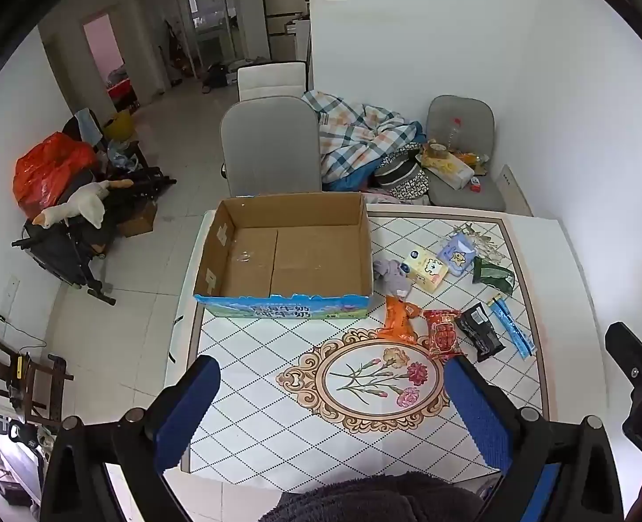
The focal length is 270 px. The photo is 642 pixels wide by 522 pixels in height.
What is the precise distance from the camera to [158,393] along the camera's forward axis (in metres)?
1.094

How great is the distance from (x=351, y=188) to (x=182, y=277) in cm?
107.8

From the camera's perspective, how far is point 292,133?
0.917 metres

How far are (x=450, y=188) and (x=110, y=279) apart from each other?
2155 mm

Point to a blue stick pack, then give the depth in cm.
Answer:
(512,327), 48.9 cm

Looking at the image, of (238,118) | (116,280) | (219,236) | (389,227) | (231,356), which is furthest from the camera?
(116,280)

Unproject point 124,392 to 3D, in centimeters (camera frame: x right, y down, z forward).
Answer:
(-110.7, 70.5, 108.1)

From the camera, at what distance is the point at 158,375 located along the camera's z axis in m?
1.145

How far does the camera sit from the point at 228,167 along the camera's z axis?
3.293ft

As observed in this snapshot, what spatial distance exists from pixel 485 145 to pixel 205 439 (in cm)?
161.4

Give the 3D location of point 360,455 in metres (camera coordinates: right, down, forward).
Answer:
(0.070, 0.354, 0.399)

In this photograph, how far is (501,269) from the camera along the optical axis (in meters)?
0.544

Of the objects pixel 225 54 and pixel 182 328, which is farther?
pixel 225 54

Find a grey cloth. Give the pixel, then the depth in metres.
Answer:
[391, 277], 0.580 metres

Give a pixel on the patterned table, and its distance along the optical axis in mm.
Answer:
(263,410), 453 mm

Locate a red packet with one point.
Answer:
(443, 337)

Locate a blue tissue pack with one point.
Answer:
[457, 252]

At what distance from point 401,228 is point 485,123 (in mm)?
969

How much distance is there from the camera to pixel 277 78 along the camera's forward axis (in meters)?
1.197

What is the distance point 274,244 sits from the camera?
638mm

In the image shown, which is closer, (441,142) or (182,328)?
(182,328)

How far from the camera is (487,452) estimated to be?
63mm

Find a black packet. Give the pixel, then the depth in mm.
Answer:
[480, 330], 492 mm
